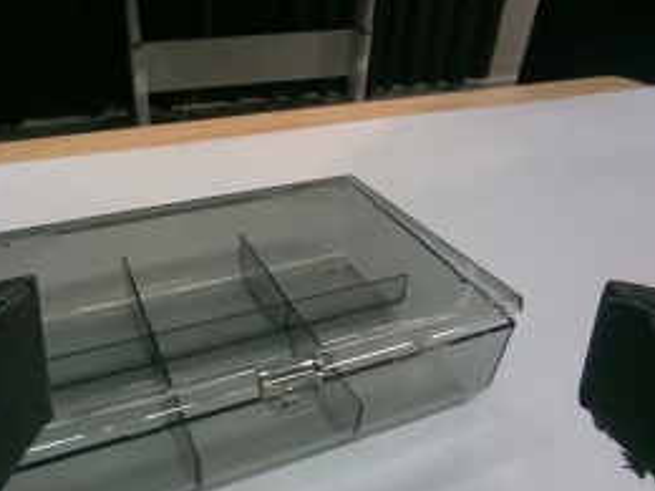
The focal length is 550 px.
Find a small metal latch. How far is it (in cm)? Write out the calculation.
Position in the image: (293, 373)
Edge pixels: (259, 388), (326, 374)
Apparent size = √((326 − 259)² + (388 − 374)²) = 68 px
Physical size ≈ 2.2 cm
Distance = focal length × physical size ÷ apparent size = 550 × 2.2 ÷ 68 = 17.8 cm
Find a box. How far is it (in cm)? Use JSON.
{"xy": [270, 321], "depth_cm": 24.2}
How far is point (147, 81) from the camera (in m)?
1.707
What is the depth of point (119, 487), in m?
0.174
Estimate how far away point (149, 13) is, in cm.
178.9
